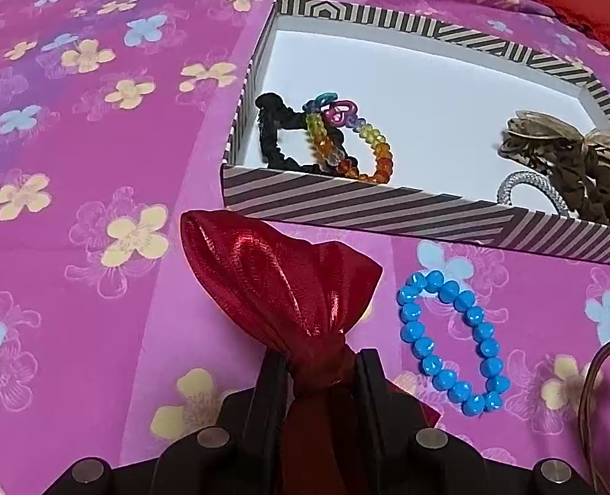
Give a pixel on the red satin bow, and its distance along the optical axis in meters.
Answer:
(287, 289), 0.116 meters

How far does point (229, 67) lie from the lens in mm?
299

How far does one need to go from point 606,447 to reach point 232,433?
0.653ft

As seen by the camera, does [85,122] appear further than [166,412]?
Yes

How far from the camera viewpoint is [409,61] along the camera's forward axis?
0.33 meters

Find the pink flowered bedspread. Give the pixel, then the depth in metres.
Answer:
[57,229], 0.198 metres

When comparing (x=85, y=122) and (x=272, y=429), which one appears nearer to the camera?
(x=272, y=429)

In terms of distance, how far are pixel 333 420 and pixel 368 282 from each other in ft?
0.15

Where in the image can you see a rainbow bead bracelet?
[358,149]

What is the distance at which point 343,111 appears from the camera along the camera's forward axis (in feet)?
0.86

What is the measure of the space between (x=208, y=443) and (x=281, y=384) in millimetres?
29

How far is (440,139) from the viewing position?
0.27 meters

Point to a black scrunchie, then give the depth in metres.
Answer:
(271, 125), 0.226 metres

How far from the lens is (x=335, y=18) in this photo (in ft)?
1.07

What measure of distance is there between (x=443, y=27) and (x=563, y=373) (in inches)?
12.00

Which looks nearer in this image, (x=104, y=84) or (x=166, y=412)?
(x=166, y=412)

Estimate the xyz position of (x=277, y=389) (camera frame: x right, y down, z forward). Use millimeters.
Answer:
(-7, 35, 98)

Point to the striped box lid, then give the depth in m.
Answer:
[458, 219], 0.199 m

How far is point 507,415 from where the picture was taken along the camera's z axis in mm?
164

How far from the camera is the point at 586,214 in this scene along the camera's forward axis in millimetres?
239

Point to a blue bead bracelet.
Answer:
(451,346)

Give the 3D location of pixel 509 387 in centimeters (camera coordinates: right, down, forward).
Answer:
(9.8, 6.7, 17.2)

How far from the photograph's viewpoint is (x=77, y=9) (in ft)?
1.21
